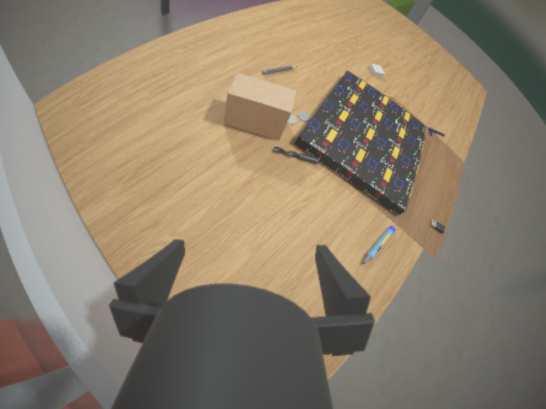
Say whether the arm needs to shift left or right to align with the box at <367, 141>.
I'd say right.
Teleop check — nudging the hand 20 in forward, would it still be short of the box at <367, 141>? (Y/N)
N
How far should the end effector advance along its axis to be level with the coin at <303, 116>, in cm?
Something like 37.0 cm.
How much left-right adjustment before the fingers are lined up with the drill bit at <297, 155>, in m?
My estimate is 0.060 m right.
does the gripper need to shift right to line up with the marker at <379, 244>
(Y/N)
Y
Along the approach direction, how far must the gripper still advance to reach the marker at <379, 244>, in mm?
Roughly 218 mm.
